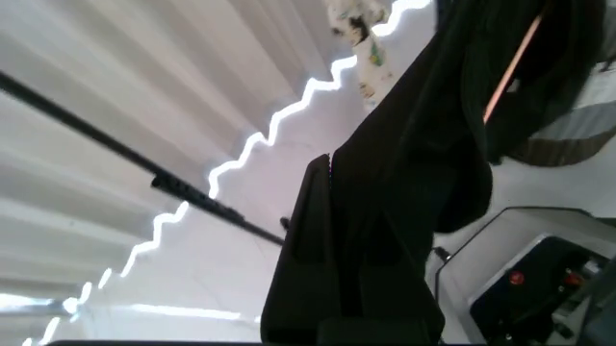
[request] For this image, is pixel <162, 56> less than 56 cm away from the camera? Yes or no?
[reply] no
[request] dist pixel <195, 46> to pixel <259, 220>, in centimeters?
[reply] ~72.9 cm
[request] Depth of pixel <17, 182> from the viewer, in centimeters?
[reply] ~107.5 cm
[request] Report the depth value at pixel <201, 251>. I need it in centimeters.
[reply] ~141.0 cm
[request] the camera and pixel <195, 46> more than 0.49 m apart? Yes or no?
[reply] yes
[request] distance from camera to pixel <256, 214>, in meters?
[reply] ~1.381 m
